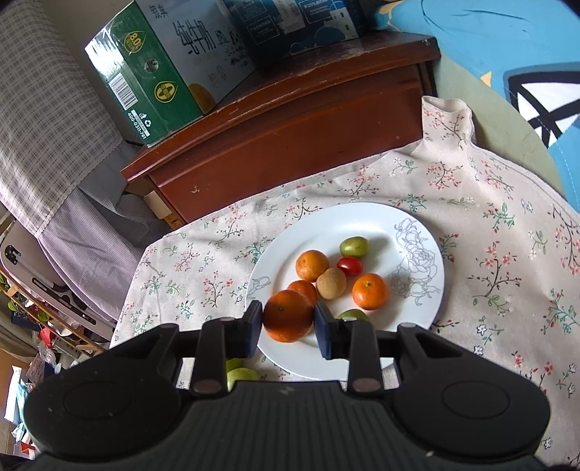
What's the distance to point (246, 251) from the camera position in cm? Round it. Write numbers in words.
thirty-six centimetres
Which is nearer to the camera, would you say: point (207, 205) or point (289, 106)?
point (289, 106)
How far off is point (362, 394) from whoever took this picture in cm? Round it. Write numbers in words.
six centimetres
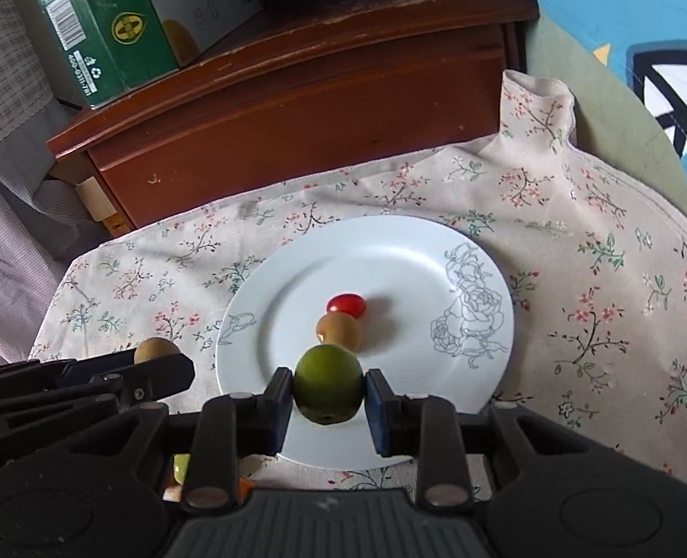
What's the distance to point (18, 427) from the camera position in cm? Round it. Write numbers in words.
eight centimetres
Which is nearer to the camera, would you say: point (612, 54) or point (456, 466)?
point (456, 466)
How far off is point (424, 328) from whoever took this picture in cm? Round it. Write numbers in words.
twenty-six centimetres
